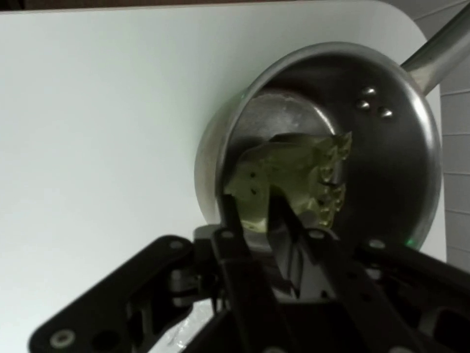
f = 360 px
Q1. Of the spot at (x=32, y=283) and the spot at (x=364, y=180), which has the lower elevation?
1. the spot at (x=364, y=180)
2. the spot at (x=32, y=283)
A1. 2

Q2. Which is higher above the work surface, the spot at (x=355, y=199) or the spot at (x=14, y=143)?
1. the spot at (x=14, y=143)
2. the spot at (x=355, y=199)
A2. 2

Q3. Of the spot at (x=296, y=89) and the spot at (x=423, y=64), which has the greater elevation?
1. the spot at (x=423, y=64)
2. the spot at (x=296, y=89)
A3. 1

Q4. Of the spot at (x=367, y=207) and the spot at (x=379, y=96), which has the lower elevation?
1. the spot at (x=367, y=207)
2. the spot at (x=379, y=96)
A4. 1

